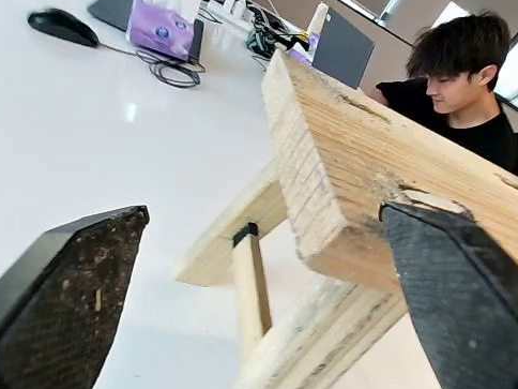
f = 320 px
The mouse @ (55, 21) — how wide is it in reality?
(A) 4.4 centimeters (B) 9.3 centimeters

(A) 4.4 centimeters

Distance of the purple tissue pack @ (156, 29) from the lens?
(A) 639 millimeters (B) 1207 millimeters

(A) 639 millimeters

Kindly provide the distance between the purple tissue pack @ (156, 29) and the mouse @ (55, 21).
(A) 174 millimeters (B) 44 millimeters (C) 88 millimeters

(A) 174 millimeters

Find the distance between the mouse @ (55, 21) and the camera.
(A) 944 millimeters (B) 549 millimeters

(B) 549 millimeters

